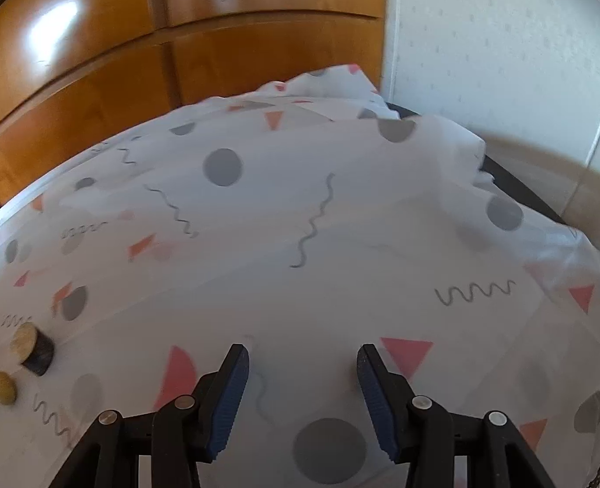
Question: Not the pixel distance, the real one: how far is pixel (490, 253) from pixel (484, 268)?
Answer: roughly 1.9cm

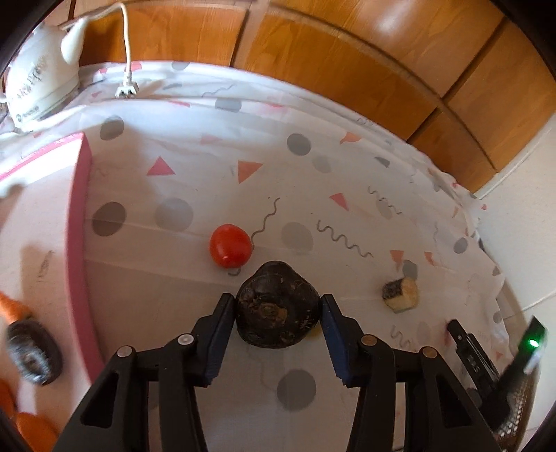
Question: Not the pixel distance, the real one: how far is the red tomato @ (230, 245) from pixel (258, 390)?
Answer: roughly 9.7cm

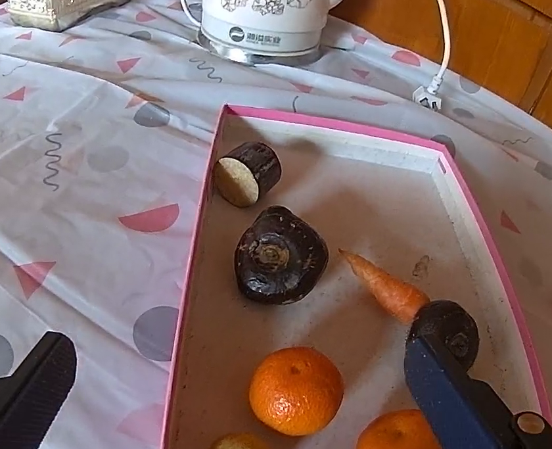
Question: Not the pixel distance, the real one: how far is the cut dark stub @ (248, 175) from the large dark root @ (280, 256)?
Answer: roughly 5.9cm

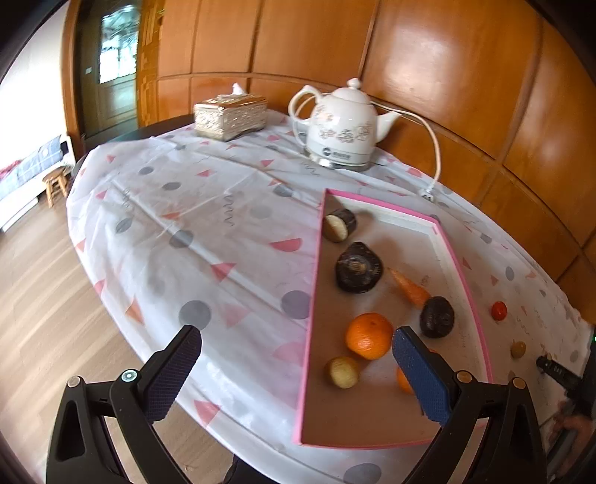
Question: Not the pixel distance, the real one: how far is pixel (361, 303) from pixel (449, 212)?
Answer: roughly 36.5cm

